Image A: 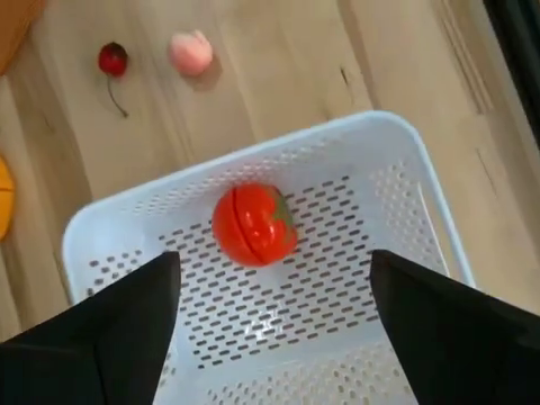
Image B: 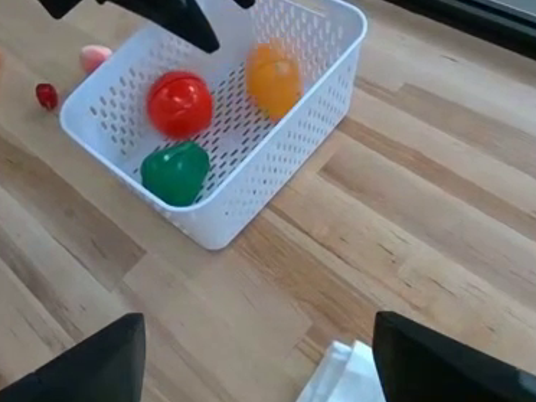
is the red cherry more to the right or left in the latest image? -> left
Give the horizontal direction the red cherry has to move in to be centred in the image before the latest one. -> right
